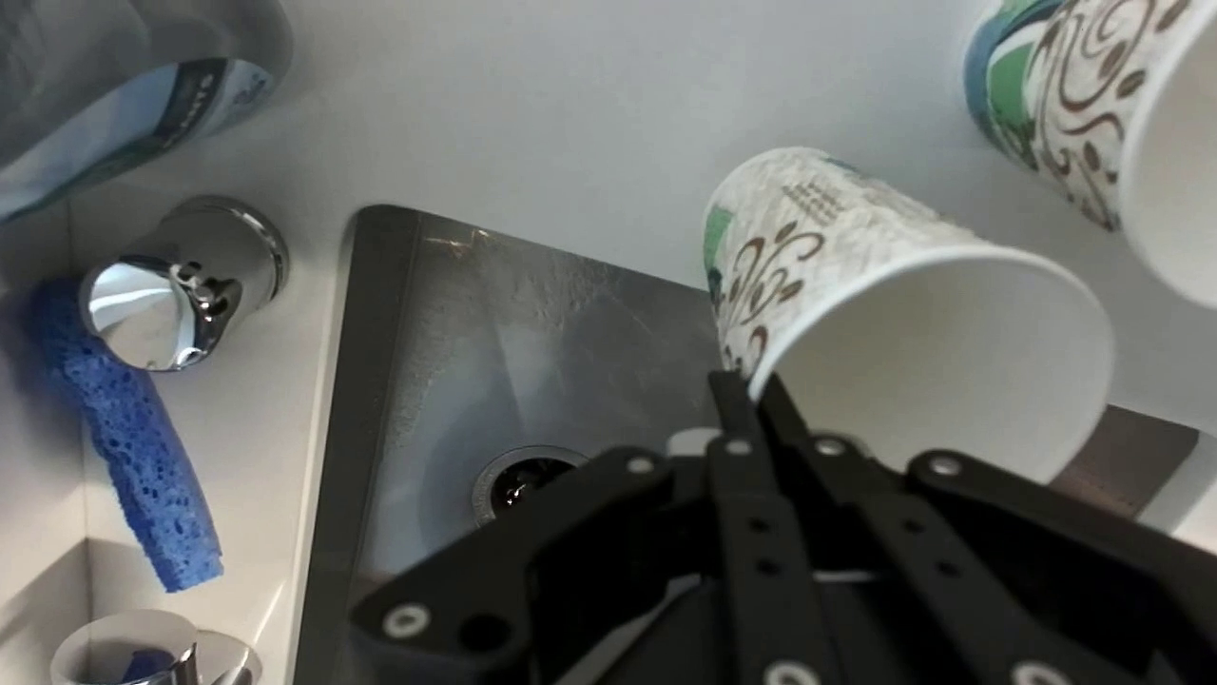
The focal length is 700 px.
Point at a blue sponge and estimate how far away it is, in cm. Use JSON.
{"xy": [111, 388], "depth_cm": 23.2}
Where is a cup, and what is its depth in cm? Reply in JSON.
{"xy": [927, 334], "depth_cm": 20.1}
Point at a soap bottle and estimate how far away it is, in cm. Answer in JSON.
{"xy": [133, 74], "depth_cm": 15.2}
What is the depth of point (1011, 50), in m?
0.21
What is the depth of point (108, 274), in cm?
21.5
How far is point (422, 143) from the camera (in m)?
0.26
